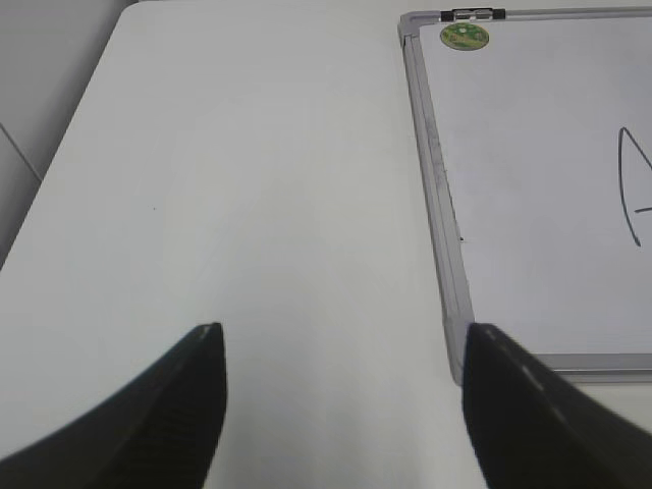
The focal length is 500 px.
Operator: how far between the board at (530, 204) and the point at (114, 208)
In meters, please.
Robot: Close to 0.371 meters.
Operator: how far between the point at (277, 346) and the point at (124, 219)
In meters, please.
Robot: Close to 0.192 meters.
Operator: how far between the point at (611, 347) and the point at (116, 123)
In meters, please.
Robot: Close to 0.498 meters.
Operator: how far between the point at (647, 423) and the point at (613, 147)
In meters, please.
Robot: Close to 0.260 meters.
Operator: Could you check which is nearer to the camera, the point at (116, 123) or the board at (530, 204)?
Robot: The board at (530, 204), by the look of it.
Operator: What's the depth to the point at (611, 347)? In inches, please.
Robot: Looks like 14.0 inches.
